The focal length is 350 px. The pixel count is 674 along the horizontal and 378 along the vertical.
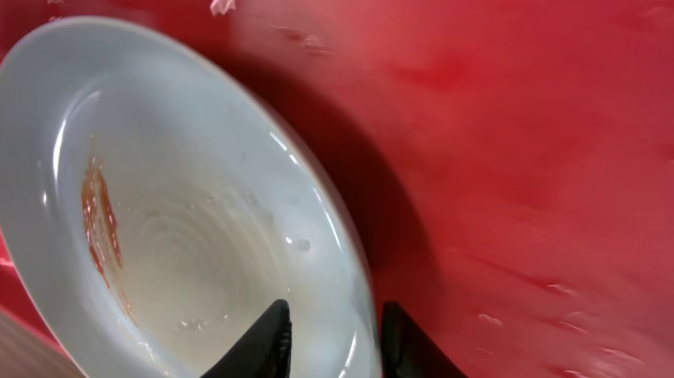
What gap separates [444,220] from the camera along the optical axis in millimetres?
94

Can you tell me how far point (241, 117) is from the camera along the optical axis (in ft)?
0.339

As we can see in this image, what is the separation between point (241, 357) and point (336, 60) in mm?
73

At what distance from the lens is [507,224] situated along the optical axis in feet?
0.289

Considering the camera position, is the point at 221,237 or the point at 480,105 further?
the point at 221,237

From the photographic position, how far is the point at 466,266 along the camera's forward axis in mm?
96

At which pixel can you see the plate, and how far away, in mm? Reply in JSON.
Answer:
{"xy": [189, 211], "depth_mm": 125}

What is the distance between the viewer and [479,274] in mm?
95

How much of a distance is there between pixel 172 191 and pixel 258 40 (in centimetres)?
6.4

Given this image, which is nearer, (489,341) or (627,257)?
(627,257)

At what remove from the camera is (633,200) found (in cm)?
7.6

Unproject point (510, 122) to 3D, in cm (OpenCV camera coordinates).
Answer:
(4.0, -1.6, 8.0)

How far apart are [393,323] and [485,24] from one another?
0.232ft

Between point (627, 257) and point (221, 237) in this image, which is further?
point (221, 237)

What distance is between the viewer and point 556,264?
0.283 ft

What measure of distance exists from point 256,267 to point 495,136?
8.4cm

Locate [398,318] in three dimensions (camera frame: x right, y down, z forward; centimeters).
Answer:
(1.4, 3.0, 8.0)

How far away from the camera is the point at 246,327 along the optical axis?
0.419 feet
